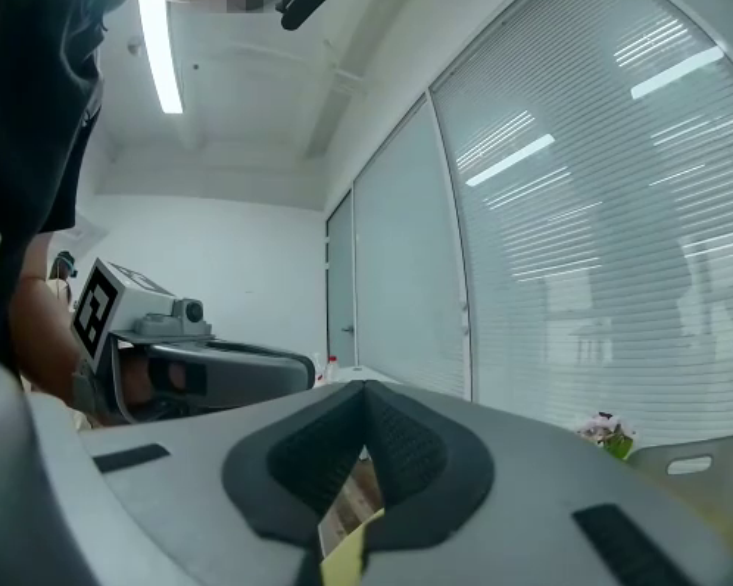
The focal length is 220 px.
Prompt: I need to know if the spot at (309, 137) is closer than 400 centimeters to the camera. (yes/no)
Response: yes

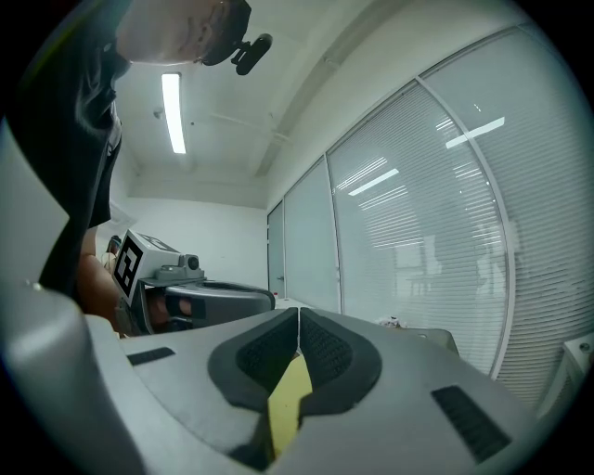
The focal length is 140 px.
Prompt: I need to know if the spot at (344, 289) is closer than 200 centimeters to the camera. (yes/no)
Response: yes

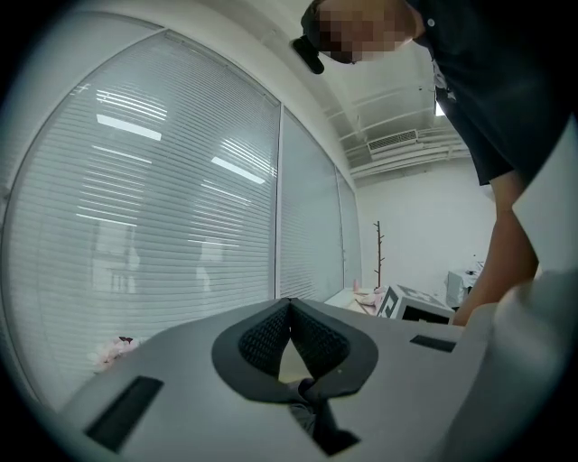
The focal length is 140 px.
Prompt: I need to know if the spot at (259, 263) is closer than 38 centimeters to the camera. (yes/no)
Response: no

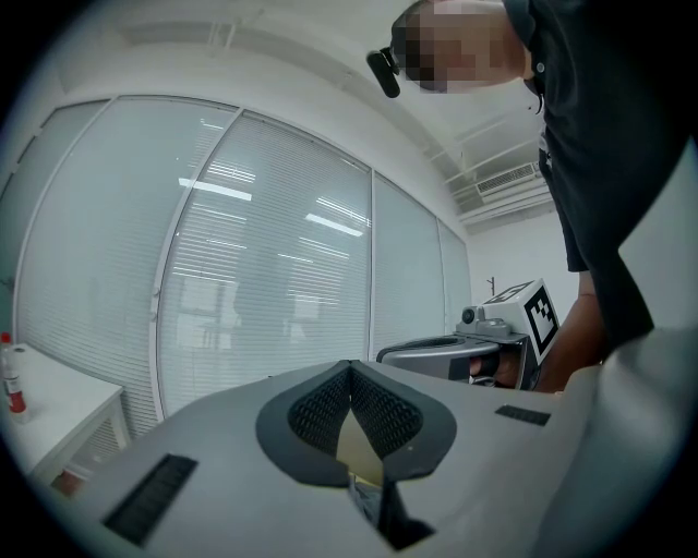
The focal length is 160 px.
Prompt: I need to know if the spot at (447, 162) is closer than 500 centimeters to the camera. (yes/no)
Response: yes

